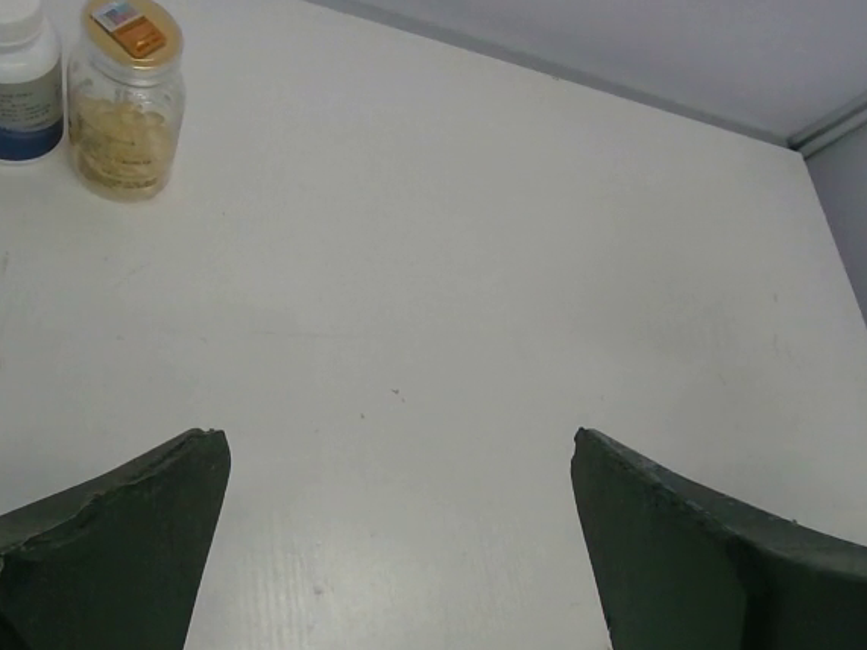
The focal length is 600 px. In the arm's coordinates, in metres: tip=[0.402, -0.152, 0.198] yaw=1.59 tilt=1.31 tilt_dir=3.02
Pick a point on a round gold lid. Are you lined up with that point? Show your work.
Round gold lid: pixel (113, 23)
Where the gripper would land, going straight down: (233, 528)
Offset right in the picture ≈ -0.095 m
Offset up in the picture ≈ 0.178 m
Picture right, in the arm's axes = (cos(yaw), sin(yaw)) = (cos(1.59), sin(1.59)) = (-0.019, 1.000)
Picture up, in the arm's axes = (-sin(yaw), cos(yaw)) = (-1.000, -0.019)
Move = offset right * picture right + offset up * picture up = -0.095 * (-0.019, 1.000) + 0.178 * (-1.000, -0.019) = (-0.176, -0.098) m
Goal = tip + move = (0.402, -0.152) + (-0.176, -0.098) = (0.226, -0.250) m
Length of the move = sqrt((-0.176)^2 + (-0.098)^2) = 0.201 m
Lined up (within 0.02 m)? 0.201 >= 0.02, so no
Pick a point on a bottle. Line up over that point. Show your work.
Bottle: pixel (126, 90)
Where the gripper would land, going straight down: (233, 528)
Offset right in the picture ≈ -0.085 m
Offset up in the picture ≈ 0.163 m
Picture right, in the arm's axes = (cos(yaw), sin(yaw)) = (cos(1.59), sin(1.59)) = (-0.019, 1.000)
Picture up, in the arm's axes = (-sin(yaw), cos(yaw)) = (-1.000, -0.019)
Move = offset right * picture right + offset up * picture up = -0.085 * (-0.019, 1.000) + 0.163 * (-1.000, -0.019) = (-0.161, -0.088) m
Goal = tip + move = (0.402, -0.152) + (-0.161, -0.088) = (0.241, -0.240) m
Length of the move = sqrt((-0.161)^2 + (-0.088)^2) = 0.183 m
Lined up before moving (within 0.02 m)? 0.183 >= 0.02, so no
